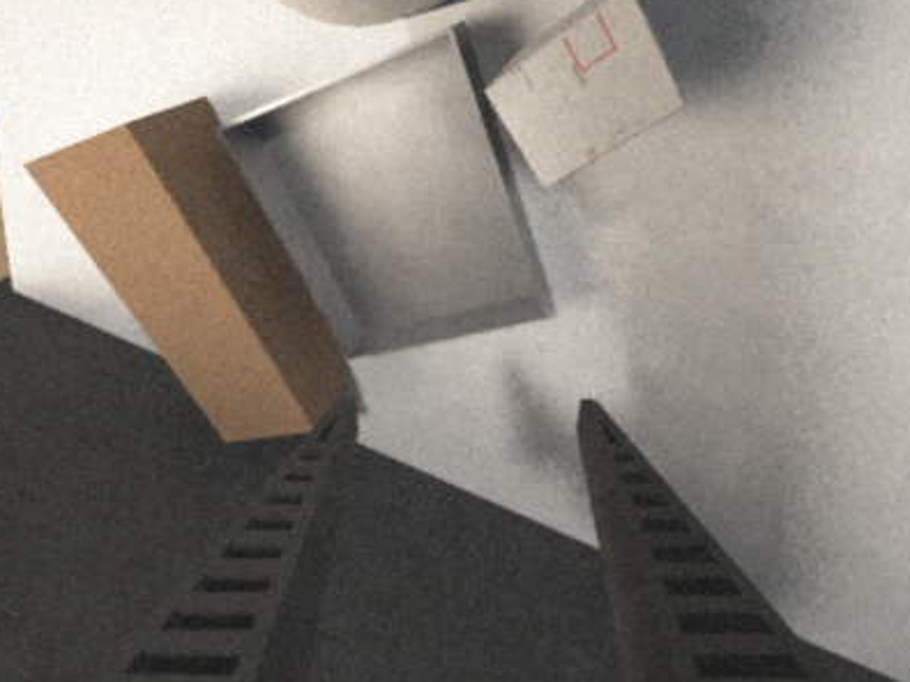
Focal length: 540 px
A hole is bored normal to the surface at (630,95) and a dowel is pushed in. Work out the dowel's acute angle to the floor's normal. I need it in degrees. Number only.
0
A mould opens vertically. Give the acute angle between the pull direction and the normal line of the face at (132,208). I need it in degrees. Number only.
0
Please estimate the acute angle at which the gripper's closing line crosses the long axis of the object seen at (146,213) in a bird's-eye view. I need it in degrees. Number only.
71
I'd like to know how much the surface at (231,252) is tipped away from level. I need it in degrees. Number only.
90
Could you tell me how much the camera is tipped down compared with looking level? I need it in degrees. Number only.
54
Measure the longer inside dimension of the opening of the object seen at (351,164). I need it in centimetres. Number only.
12.7
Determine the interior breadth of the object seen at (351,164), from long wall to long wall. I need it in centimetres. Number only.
11.2
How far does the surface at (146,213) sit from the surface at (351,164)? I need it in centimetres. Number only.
9.3
